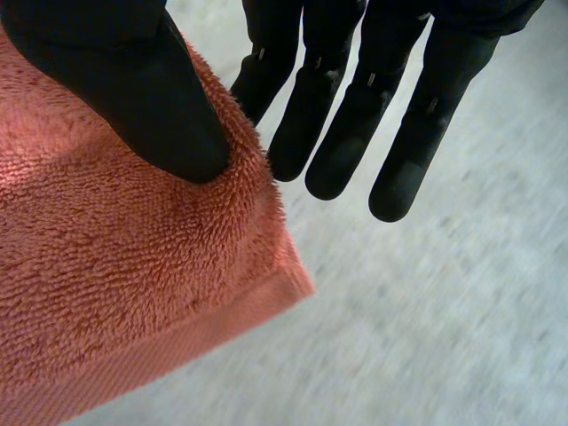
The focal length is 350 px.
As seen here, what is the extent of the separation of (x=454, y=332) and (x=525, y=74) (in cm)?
66.3

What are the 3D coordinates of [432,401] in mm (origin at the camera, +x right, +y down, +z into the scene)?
(225, 284, 514)

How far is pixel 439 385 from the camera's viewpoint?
0.53m

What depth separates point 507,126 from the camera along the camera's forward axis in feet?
2.48

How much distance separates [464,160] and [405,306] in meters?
0.33

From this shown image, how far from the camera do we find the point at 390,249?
584 mm

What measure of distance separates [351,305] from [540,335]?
35.1 cm

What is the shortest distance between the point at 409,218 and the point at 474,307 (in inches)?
7.16

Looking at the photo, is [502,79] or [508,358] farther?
[502,79]

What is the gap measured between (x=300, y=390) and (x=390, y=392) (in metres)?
0.14

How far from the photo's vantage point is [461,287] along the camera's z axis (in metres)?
0.59

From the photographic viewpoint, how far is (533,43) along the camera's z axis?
878mm

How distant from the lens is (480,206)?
66.3 cm

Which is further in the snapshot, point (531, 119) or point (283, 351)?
point (531, 119)

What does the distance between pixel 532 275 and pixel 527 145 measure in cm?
29.2

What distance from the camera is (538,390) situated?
56.0 centimetres

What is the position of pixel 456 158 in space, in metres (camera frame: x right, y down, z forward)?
(0.348, -0.102, 0.689)

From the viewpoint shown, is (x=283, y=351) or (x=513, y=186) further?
(x=513, y=186)

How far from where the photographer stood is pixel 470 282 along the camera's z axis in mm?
600

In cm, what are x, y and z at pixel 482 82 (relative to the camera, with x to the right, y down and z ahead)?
(45.5, -28.9, 78.3)

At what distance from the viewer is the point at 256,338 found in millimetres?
482
